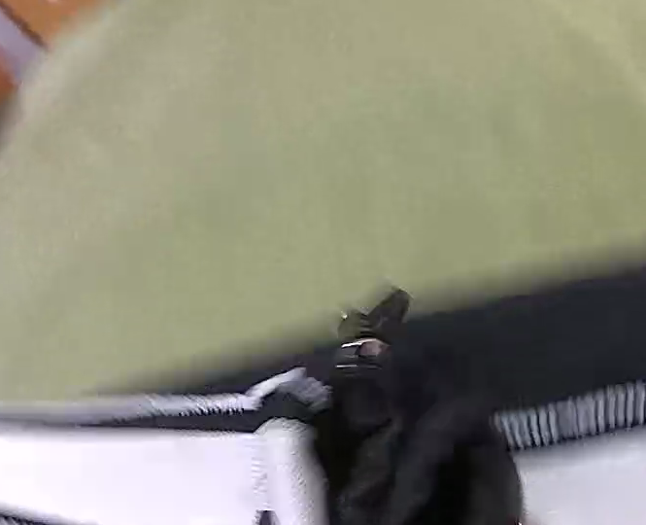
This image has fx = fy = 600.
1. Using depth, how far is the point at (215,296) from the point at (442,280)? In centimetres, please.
10.7
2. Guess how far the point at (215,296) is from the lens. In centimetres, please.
25.3
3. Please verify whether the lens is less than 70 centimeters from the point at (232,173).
yes
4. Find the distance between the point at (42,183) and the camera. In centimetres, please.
55.7
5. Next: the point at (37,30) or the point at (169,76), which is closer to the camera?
point at (169,76)
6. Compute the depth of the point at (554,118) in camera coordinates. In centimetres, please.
20.8
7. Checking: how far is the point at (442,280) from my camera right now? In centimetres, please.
18.7
